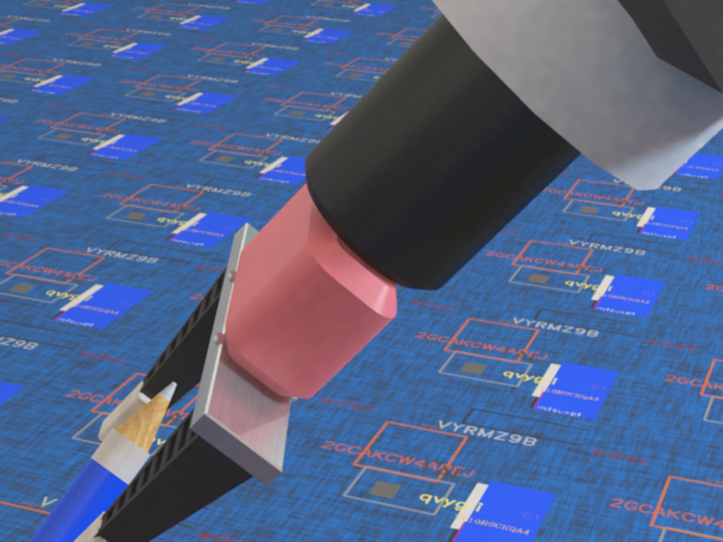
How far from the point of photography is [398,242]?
1.131ft

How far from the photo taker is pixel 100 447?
0.411 metres

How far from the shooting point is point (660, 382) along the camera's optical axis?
1323 mm

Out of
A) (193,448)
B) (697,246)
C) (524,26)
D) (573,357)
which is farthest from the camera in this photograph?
(697,246)

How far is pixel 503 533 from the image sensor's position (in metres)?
1.085

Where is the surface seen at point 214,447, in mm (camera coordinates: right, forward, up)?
(-33, 337, -39)

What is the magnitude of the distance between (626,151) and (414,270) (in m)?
0.059

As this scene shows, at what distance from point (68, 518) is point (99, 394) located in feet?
2.899

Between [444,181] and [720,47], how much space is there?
0.260ft

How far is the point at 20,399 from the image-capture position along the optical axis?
4.149 ft

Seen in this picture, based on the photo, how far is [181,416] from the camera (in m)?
1.243

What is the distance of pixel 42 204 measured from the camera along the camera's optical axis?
171.9 centimetres

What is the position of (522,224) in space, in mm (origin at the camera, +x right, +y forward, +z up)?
(181, 1694, 53)

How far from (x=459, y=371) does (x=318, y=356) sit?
3.241 feet

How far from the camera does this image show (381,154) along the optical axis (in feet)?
1.120

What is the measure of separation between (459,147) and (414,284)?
3.7 cm

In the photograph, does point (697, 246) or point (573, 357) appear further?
point (697, 246)

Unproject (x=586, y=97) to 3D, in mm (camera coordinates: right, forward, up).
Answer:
(46, 311, 36)

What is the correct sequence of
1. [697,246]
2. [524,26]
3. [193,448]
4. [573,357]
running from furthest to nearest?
[697,246], [573,357], [193,448], [524,26]

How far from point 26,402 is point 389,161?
38.23 inches

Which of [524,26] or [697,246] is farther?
[697,246]

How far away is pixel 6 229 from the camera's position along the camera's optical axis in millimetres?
1639

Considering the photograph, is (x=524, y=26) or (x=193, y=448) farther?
(x=193, y=448)
